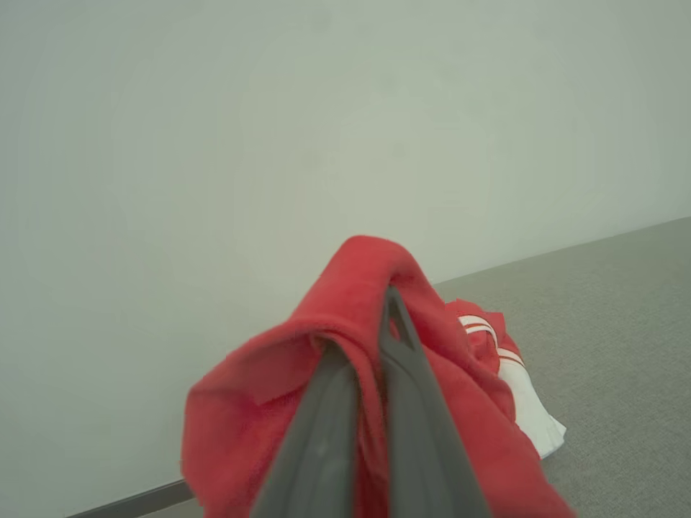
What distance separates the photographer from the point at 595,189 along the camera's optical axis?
0.647 m

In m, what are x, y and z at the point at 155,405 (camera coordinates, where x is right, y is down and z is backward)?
(-0.315, 0.245, -0.606)

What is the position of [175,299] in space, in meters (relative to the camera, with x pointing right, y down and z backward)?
(-0.254, 0.062, -0.559)

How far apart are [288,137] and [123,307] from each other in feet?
1.133

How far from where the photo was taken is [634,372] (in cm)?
28.8

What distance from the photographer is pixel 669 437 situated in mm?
223

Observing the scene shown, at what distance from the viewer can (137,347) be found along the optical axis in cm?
56.9

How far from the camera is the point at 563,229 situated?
0.663 m

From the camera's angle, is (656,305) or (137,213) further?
(137,213)

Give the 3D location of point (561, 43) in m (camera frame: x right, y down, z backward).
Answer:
(0.344, -0.346, -0.538)

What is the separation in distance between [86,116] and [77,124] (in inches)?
0.58

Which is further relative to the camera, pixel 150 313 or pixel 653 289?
pixel 150 313

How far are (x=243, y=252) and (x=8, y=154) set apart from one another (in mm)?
294

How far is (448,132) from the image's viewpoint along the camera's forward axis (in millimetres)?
556

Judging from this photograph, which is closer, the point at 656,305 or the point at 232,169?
the point at 656,305

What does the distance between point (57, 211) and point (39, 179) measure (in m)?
0.042

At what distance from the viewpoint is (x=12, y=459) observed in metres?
0.579

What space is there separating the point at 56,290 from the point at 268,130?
1.206 ft

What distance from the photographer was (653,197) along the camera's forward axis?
2.253 ft

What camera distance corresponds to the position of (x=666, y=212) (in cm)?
70.8

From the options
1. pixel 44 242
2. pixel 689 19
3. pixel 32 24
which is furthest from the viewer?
pixel 689 19

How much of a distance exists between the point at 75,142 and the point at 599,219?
0.882 m

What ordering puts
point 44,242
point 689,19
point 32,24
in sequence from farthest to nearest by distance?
point 689,19 → point 44,242 → point 32,24
